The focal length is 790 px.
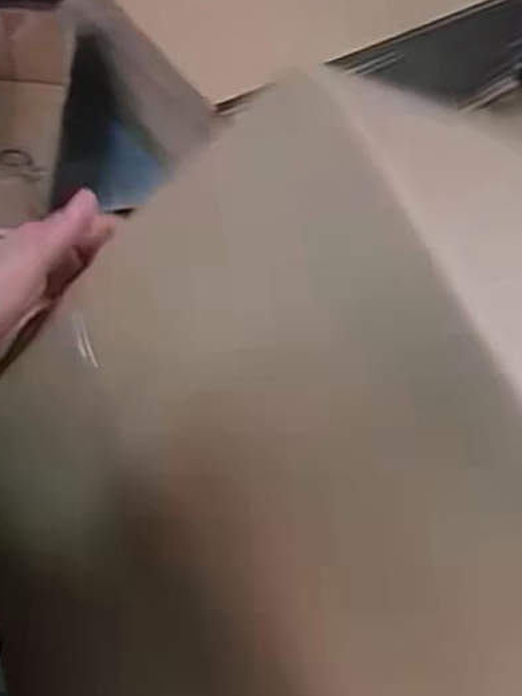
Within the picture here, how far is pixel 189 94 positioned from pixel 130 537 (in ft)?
1.464

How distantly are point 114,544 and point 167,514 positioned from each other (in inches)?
1.35

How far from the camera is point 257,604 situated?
41.8cm

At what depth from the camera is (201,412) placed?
0.395m

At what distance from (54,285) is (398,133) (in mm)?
238

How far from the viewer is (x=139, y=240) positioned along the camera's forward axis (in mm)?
566

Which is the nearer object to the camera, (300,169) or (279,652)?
(279,652)

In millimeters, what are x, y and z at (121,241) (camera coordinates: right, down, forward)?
(-103, -78, 568)

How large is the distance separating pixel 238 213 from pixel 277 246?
0.039 metres

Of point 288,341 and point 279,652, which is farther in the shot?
point 279,652

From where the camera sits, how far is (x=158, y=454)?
0.408m

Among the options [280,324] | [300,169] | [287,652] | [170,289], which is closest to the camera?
[280,324]

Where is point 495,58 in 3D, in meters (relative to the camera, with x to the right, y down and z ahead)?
(0.257, -0.320, 0.880)

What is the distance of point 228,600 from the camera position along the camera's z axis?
41.9cm

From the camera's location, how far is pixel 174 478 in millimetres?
409

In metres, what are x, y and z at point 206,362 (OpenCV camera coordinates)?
(-0.027, 0.006, 0.384)

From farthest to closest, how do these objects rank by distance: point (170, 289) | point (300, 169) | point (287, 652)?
1. point (170, 289)
2. point (300, 169)
3. point (287, 652)

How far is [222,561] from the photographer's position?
0.417 metres

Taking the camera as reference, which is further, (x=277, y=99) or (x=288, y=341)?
(x=277, y=99)

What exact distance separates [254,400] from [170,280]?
0.732 ft

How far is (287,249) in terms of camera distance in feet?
1.816

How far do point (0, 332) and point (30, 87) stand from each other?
0.475 meters

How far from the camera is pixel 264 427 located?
393 millimetres
